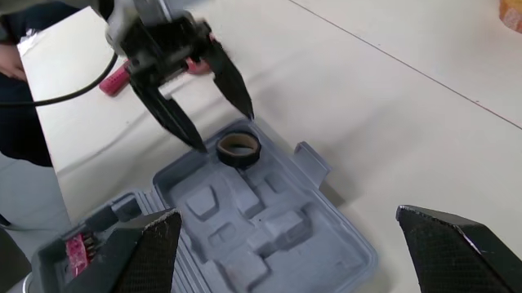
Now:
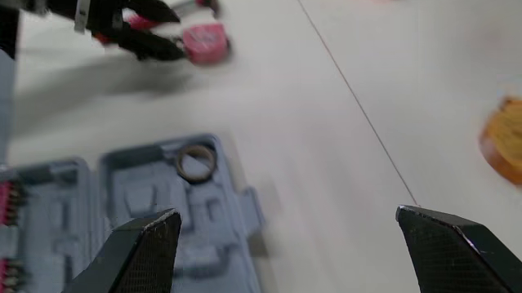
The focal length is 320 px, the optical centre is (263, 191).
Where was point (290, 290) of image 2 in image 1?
[384, 224]
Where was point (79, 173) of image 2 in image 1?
[138, 200]
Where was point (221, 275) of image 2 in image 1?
[310, 236]
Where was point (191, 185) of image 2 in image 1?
[245, 170]
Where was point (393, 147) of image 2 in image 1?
[417, 61]
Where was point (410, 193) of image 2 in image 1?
[457, 93]
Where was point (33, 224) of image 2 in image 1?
hidden
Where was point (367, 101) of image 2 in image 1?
[371, 35]
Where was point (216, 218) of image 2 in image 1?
[281, 187]
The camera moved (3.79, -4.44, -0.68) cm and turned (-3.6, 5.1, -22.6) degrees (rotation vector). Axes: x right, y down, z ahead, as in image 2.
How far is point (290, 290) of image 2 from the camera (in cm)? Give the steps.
Match in image 1: (384, 224)
Lens distortion: small
Corrected for the turn = (384, 224) rotated by (3.6, -5.1, 22.6) degrees = (335, 241)
Disparity in y = 241 - 290 = -49 px
Pixels from centre = 241 - 191 = 50 px
Depth = (focal length * move down - pixels from centre * move ahead) / disparity = (320 * (-4.44) - 50 * (-0.68)) / (-49) = (-1420.8 - (-34)) / (-49) = -1386.8 / (-49) = 28.3 cm
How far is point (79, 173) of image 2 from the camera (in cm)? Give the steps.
Match in image 1: (138, 200)
Lens distortion: small
Corrected for the turn = (138, 200) rotated by (3.6, -5.1, 22.6) degrees = (114, 124)
Disparity in y = 124 - 173 = -49 px
Pixels from centre = 124 - 191 = -67 px
Depth = (focal length * move down - pixels from centre * move ahead) / disparity = (320 * (-4.44) - (-67) * (-0.68)) / (-49) = (-1420.8 - 45.56) / (-49) = -1466.36 / (-49) = 29.9 cm
